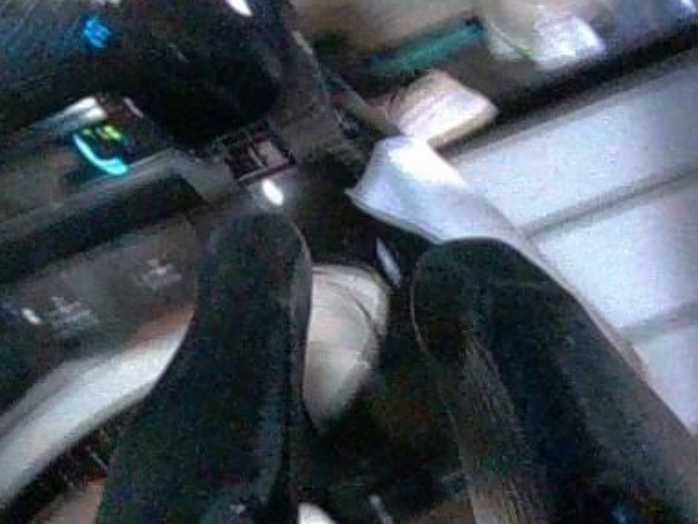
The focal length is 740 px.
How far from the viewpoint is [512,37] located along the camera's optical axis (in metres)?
1.138

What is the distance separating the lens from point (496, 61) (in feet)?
3.197

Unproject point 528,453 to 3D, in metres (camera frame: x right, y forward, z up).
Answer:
(0.015, 0.066, -0.017)

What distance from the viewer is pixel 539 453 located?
6.5 cm

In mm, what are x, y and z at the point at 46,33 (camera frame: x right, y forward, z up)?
(-236, 554, 178)

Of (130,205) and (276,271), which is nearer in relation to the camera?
(276,271)

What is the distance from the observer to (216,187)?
551 millimetres

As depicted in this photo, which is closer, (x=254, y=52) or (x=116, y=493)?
(x=116, y=493)

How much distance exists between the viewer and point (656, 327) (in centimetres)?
90.3

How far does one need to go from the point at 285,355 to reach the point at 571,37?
3.000 ft

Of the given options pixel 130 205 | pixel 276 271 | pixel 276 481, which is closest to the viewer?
pixel 276 481

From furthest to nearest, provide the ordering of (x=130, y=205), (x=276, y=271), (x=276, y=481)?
(x=130, y=205) → (x=276, y=271) → (x=276, y=481)

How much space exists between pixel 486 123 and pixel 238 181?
397 millimetres

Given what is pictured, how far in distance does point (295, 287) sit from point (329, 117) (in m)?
0.523

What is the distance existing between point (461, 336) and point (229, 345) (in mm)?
27

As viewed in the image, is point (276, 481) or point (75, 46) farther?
point (75, 46)

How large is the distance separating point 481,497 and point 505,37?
1.155 m

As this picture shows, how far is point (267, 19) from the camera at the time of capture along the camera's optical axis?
57.8cm

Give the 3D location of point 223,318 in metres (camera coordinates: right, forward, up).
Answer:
(-0.013, 0.076, -0.006)

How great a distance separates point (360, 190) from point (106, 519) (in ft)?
1.439

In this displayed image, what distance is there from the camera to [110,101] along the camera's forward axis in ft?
1.856

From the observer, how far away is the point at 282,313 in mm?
77

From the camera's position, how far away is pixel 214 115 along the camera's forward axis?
582 millimetres
